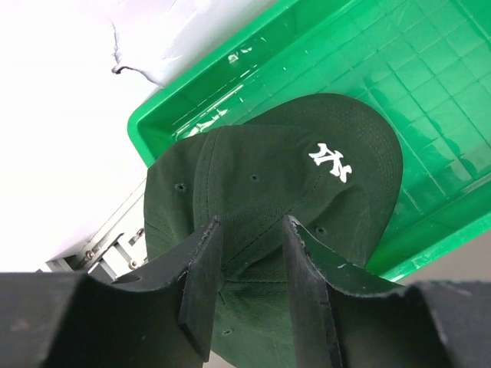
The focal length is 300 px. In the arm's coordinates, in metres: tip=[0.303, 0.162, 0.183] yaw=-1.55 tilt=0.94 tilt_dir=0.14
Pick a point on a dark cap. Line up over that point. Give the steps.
Dark cap: pixel (317, 160)
Going straight down, the gripper lands at: (253, 222)
Offset right in the picture ≈ 0.035 m
Offset up in the picture ≈ 0.037 m
Picture right, in the arm's axes = (cos(yaw), sin(yaw)) = (cos(-1.55), sin(-1.55)) = (0.021, -1.000)
Picture up, in the arm's axes = (-sin(yaw), cos(yaw)) = (1.000, 0.021)
Move = offset right × picture right + offset up × picture up = 0.035 × (0.021, -1.000) + 0.037 × (1.000, 0.021) = (0.038, -0.034) m
Goal = tip + move = (0.303, 0.162) + (0.038, -0.034) = (0.341, 0.128) m
Length of the move = √(0.038² + (-0.034)²) = 0.051 m
Lined up before moving (within 0.02 m)? 0.051 ≥ 0.02, so no
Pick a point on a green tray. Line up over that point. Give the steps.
Green tray: pixel (413, 57)
Going straight down, the gripper lands at: (253, 222)
Offset right in the picture ≈ 0.133 m
Offset up in the picture ≈ 0.151 m
Picture right, in the arm's axes = (cos(yaw), sin(yaw)) = (cos(-1.55), sin(-1.55)) = (0.021, -1.000)
Picture up, in the arm's axes = (-sin(yaw), cos(yaw)) = (1.000, 0.021)
Move = offset right × picture right + offset up × picture up = 0.133 × (0.021, -1.000) + 0.151 × (1.000, 0.021) = (0.154, -0.130) m
Goal = tip + move = (0.303, 0.162) + (0.154, -0.130) = (0.457, 0.032) m
Length of the move = √(0.154² + (-0.130)²) = 0.202 m
Lined up before moving (within 0.02 m)? 0.202 ≥ 0.02, so no
